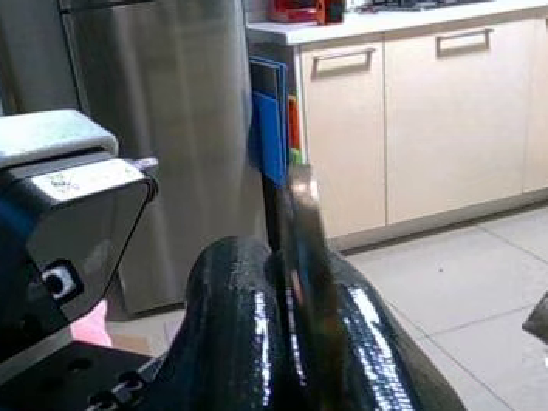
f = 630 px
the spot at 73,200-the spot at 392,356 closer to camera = spot at 392,356
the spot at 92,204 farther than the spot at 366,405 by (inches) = 2.5
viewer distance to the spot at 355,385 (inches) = 2.5
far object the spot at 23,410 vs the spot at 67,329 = spot at 67,329
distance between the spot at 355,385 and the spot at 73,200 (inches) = 2.9
